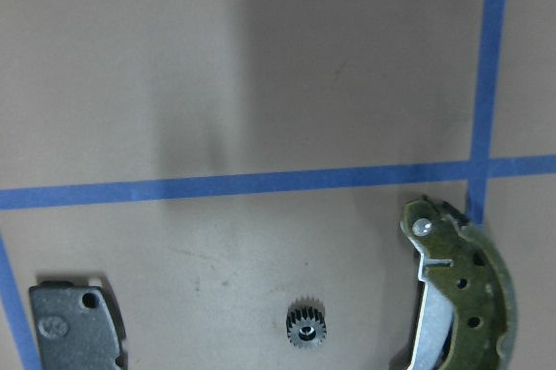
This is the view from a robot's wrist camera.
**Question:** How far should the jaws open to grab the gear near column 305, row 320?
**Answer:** 2.1 centimeters

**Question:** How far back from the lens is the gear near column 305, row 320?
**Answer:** 24.2 centimeters

